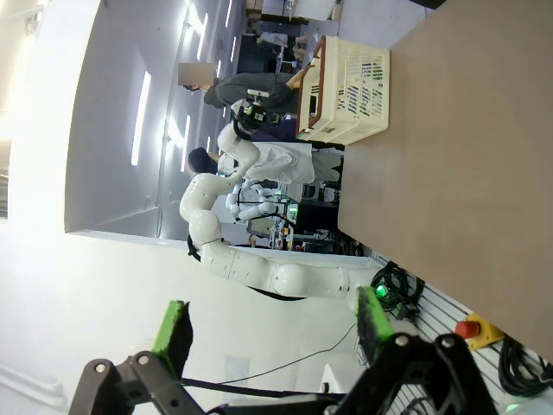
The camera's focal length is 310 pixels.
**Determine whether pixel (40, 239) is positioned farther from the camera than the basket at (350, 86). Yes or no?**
yes

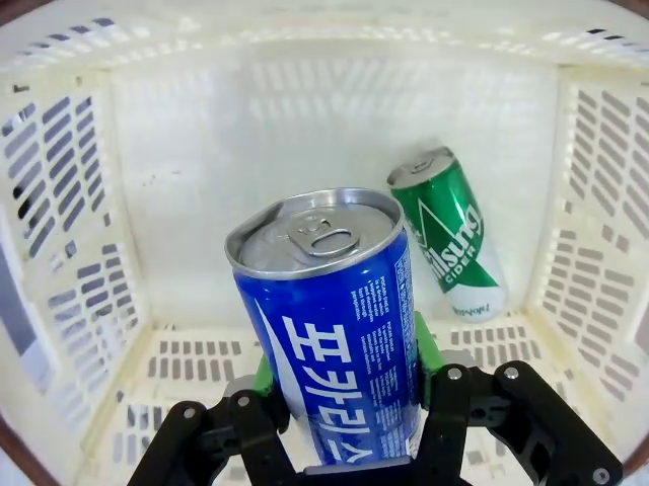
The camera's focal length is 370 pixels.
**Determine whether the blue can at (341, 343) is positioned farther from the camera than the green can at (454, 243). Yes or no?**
no

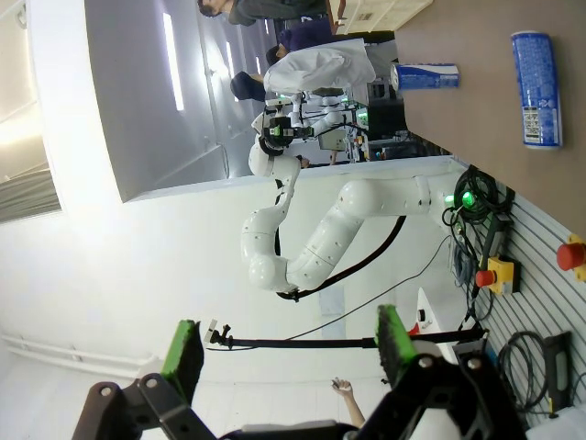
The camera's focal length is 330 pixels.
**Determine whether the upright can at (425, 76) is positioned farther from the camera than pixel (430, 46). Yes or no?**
no

